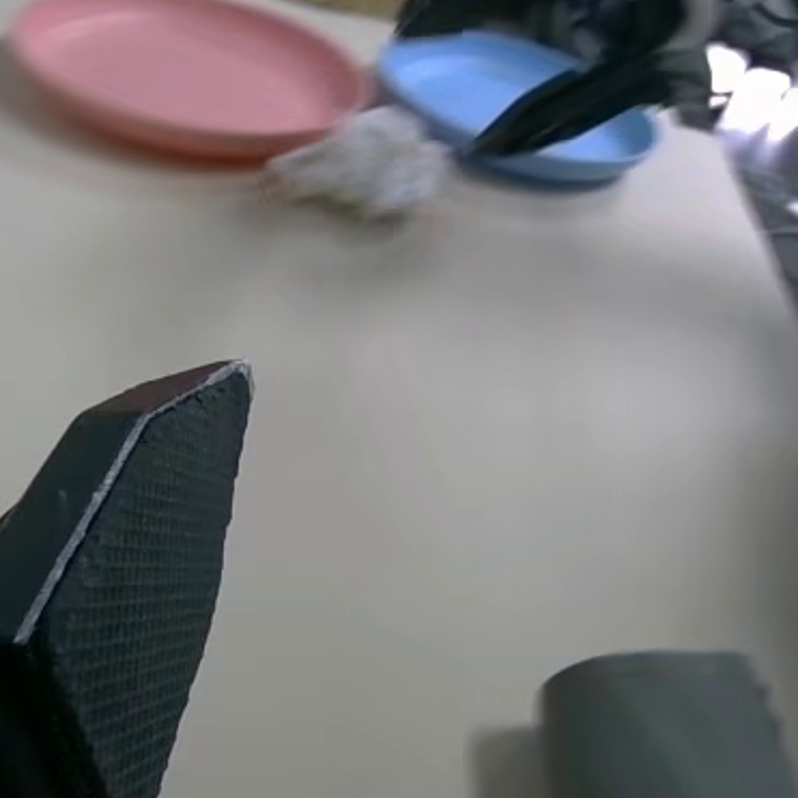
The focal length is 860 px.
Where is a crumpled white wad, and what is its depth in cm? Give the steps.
Location: (360, 160)
Edges: (334, 129), (387, 220)
Apparent size = √((387 − 334)² + (220 − 129)²) = 105 px
Actual size ≈ 5.3 cm
Distance from the camera = focal length × actual size ÷ apparent size = 860 × 5.3 ÷ 105 = 43.4 cm
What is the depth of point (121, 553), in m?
0.068
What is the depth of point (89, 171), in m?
0.397
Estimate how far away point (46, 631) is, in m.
0.058
